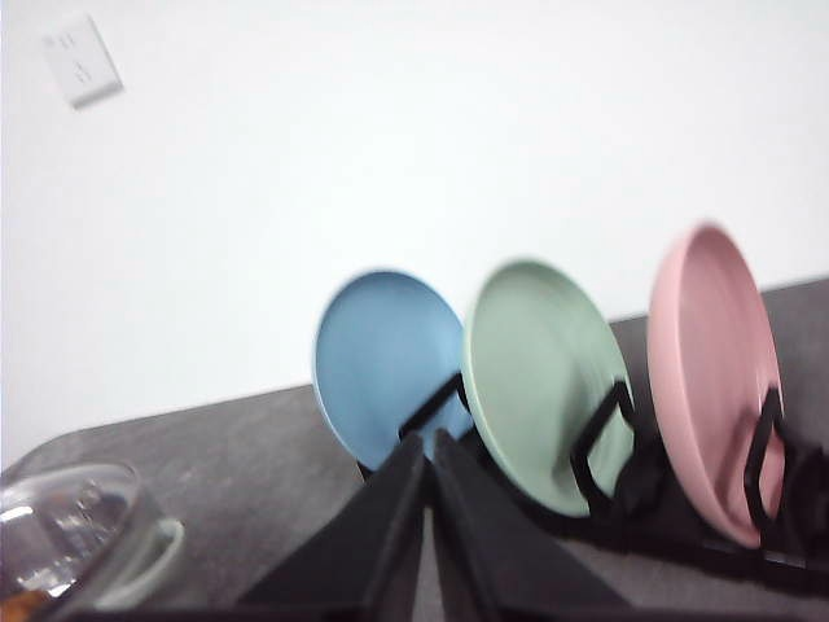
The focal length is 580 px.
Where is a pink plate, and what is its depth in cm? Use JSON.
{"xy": [713, 376], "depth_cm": 41.8}
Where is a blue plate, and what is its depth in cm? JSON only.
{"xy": [382, 363], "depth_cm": 57.6}
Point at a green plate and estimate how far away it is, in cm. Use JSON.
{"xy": [544, 389], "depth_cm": 48.3}
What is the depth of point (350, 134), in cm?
74.3
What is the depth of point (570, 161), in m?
0.703
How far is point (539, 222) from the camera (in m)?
0.737
